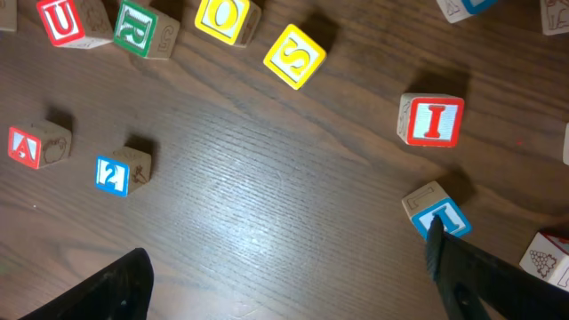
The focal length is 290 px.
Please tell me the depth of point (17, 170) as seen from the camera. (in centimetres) Looks like 28.8 cm.
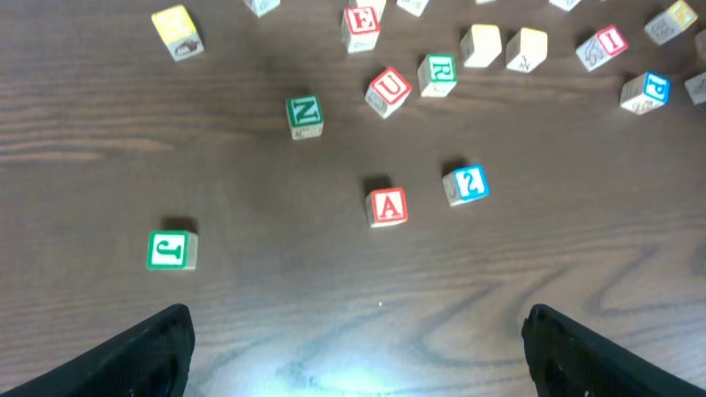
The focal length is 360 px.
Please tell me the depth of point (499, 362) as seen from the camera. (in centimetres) Looks like 33.9 cm.
